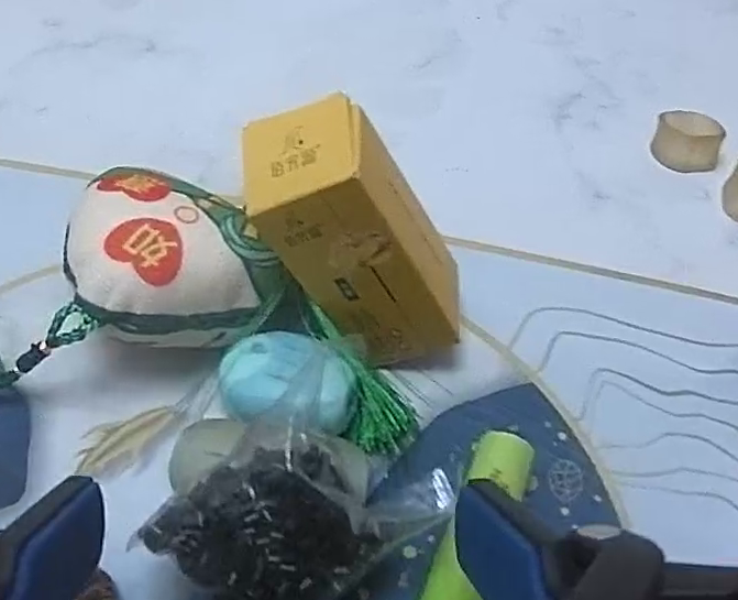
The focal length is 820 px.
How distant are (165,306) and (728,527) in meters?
0.177

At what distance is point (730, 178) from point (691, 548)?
0.551 feet

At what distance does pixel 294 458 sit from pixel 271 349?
1.57 inches

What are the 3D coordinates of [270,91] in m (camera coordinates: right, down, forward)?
(-0.041, -0.088, 0.339)

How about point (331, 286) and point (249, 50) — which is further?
point (249, 50)

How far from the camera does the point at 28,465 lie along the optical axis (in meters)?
0.217

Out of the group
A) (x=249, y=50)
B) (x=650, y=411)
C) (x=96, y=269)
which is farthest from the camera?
(x=249, y=50)

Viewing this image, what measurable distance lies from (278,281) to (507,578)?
0.139m

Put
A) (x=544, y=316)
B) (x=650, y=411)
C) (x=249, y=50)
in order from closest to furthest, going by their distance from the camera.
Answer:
1. (x=650, y=411)
2. (x=544, y=316)
3. (x=249, y=50)

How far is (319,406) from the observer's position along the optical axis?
0.216 metres

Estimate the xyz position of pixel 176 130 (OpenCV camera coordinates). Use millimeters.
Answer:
(-77, -68, 318)

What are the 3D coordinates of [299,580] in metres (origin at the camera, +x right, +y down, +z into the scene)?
(-0.015, 0.063, 0.176)

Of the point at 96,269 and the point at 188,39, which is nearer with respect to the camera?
the point at 96,269

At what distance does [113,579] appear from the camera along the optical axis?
7.79 inches

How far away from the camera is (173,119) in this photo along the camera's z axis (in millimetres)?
322

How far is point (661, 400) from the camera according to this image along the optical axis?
0.252 metres

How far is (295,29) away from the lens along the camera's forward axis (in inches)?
14.73

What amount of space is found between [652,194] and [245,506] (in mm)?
218

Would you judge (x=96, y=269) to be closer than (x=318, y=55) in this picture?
Yes

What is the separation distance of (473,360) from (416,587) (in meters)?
0.078

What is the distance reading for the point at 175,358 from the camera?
9.68 inches

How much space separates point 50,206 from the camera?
28.5 centimetres

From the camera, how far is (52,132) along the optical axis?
0.312m
